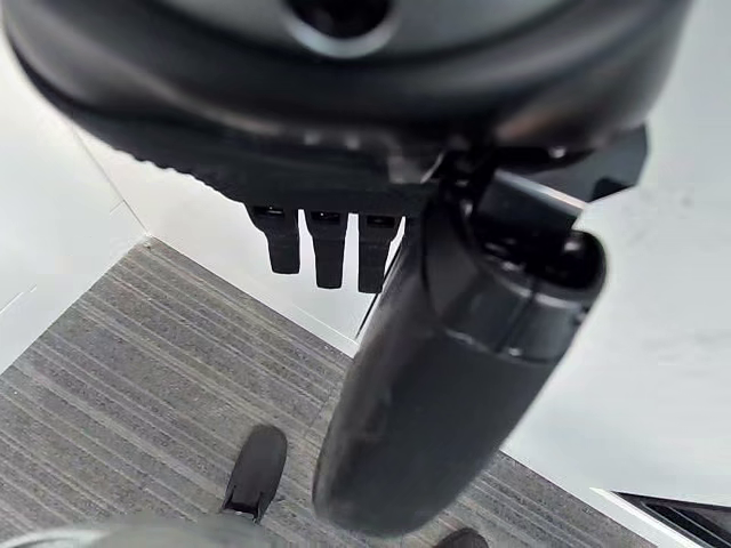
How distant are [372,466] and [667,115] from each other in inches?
5.22

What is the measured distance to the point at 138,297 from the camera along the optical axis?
2.034 feet

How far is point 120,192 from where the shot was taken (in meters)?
0.54

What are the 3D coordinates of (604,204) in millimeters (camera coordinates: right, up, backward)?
(93, 34, -145)

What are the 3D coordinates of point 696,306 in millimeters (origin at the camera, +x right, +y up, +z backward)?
(152, -9, -167)

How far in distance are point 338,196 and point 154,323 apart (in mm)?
662

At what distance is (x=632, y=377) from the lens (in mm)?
248

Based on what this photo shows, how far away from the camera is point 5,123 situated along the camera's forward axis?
1.227ft

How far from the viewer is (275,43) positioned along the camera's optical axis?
0.04m

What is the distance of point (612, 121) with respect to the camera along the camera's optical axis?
0.05 meters

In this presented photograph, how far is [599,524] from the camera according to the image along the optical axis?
62.6 centimetres

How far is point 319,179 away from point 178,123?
0.02 m

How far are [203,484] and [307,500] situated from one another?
163 millimetres

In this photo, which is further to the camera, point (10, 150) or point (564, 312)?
point (10, 150)

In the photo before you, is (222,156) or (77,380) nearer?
(222,156)

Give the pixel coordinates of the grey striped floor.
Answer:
[127, 378]

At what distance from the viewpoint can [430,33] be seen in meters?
0.04

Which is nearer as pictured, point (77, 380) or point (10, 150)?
point (10, 150)
